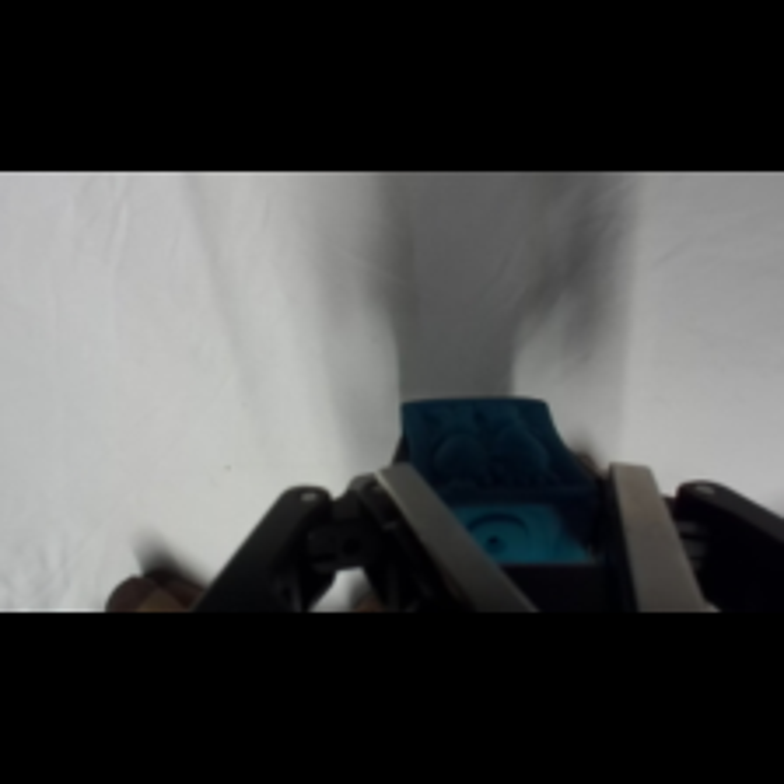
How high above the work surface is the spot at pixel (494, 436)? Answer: Its height is 3.4 inches.
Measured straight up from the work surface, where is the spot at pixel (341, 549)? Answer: It's 5.1 inches up.
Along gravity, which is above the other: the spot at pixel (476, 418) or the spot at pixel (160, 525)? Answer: It's the spot at pixel (476, 418).
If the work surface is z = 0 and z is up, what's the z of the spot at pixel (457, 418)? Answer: It's 3.0 inches up.
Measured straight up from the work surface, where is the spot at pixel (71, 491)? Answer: It's 0.0 inches up.
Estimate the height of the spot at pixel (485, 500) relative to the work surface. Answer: It's 4.4 inches up.
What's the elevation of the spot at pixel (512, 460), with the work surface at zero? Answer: Its height is 3.8 inches.
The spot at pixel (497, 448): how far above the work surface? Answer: Its height is 3.6 inches.
